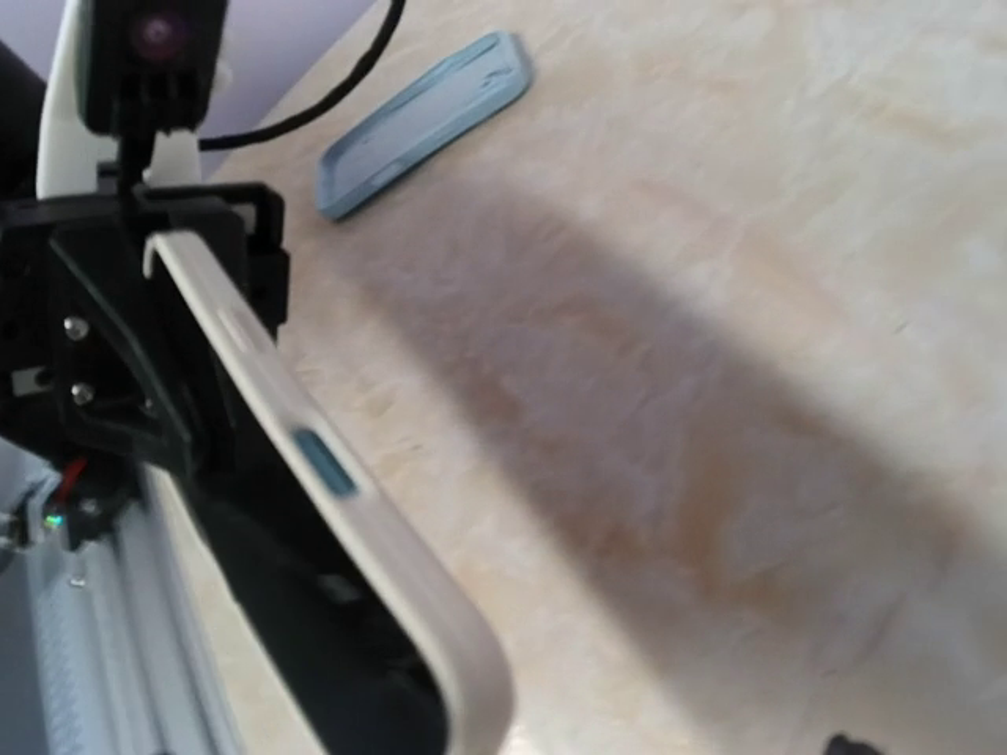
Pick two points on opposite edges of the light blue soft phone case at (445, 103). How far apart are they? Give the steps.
Real span ~ 15.7 cm
Endpoints: (316, 191), (522, 51)
Span in pixels = sqrt((522 - 316)**2 + (191 - 51)**2) = 249 px
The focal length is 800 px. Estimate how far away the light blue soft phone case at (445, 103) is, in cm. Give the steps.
Depth = focal length * real span / span in pixels = 800 * 15.7 / 249 = 50.4 cm
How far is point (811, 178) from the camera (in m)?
0.300
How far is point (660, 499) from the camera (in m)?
0.271
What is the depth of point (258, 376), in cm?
15.0
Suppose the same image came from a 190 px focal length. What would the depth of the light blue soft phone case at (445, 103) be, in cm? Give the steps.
Depth = focal length * real span / span in pixels = 190 * 15.7 / 249 = 12.0 cm
